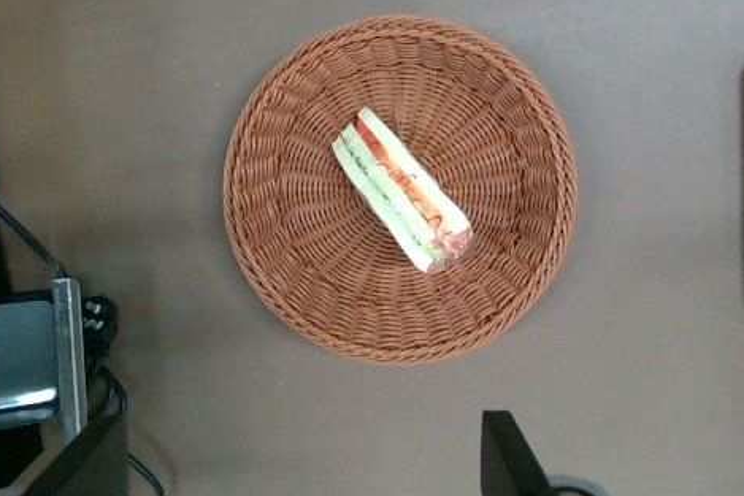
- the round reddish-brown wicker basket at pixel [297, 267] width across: 29.4 cm
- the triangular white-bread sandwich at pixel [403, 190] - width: 5.1 cm
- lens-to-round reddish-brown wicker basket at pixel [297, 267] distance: 55.6 cm
